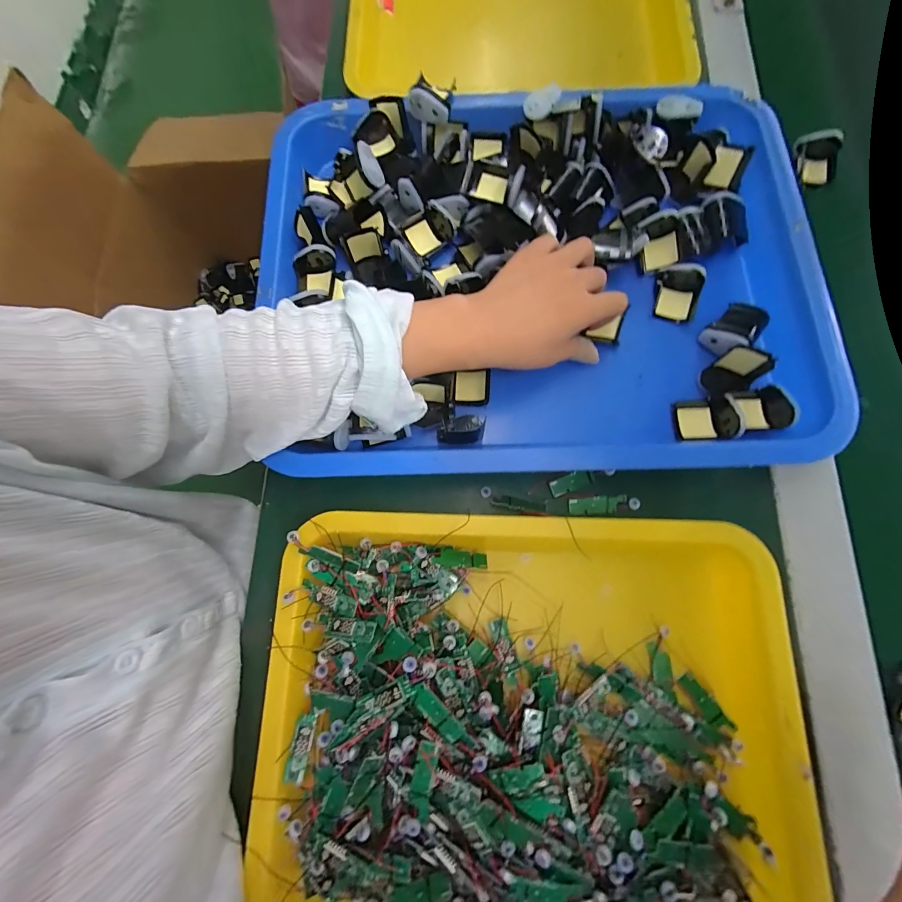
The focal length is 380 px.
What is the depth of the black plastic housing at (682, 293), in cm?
32.0
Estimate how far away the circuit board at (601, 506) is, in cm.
29.3
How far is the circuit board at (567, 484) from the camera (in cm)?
29.6
